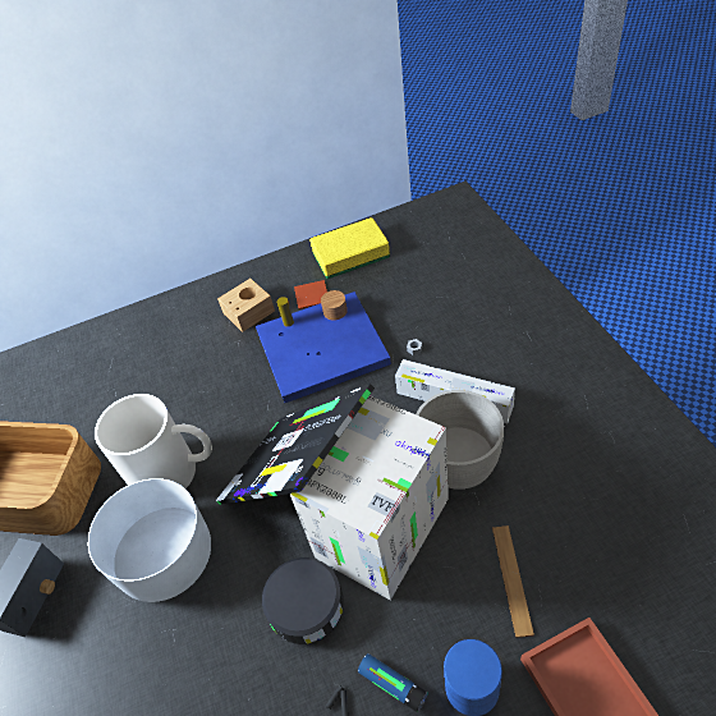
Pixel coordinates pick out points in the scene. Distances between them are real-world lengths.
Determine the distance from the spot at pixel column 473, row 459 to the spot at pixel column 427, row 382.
11.3 centimeters.
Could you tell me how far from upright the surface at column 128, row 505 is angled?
2°.
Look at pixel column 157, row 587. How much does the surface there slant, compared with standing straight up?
2°.
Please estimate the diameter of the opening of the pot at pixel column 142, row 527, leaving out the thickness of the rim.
12.1 centimeters.
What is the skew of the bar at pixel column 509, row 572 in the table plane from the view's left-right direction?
86°.
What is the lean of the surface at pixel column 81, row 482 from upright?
0°.
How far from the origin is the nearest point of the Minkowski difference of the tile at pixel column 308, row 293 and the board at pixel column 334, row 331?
1.1 centimeters.
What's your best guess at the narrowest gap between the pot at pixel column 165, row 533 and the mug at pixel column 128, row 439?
0.8 centimeters.
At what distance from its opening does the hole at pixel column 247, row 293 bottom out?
2.1 centimeters.
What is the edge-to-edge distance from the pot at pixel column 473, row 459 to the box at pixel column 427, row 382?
1.6 centimeters.
